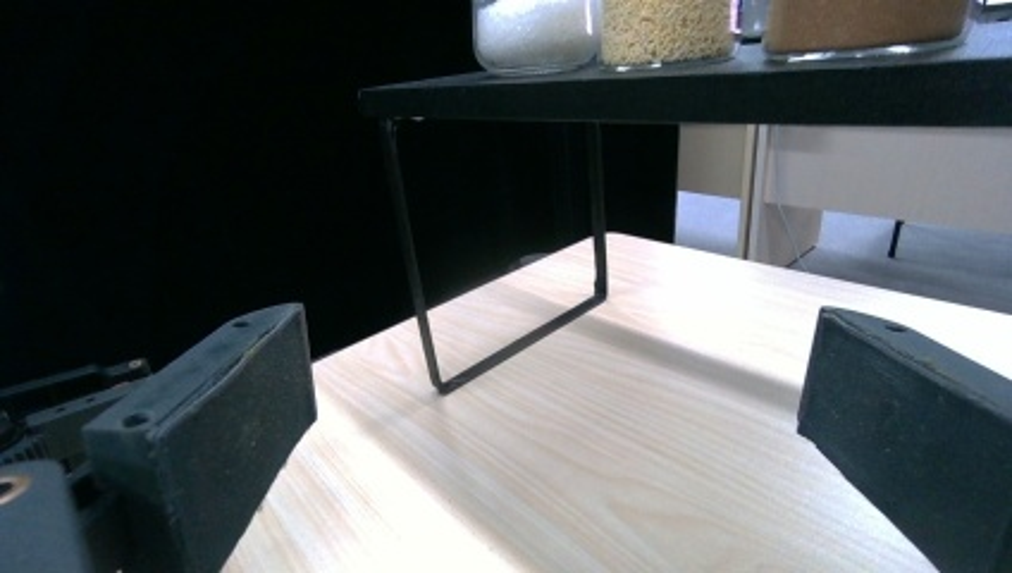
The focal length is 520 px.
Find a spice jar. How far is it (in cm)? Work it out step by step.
Pixel: (659, 32)
Opposite edges: (602, 35), (733, 35)
Apparent size = 733 − 602 = 131 px
Real size ≈ 5.1 cm
Distance = focal length × real size ÷ apparent size = 520 × 5.1 ÷ 131 = 20.2 cm
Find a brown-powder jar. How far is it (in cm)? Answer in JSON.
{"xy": [872, 29], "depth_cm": 15.1}
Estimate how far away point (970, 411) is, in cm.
6.2
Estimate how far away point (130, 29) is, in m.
0.917
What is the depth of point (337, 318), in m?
1.345
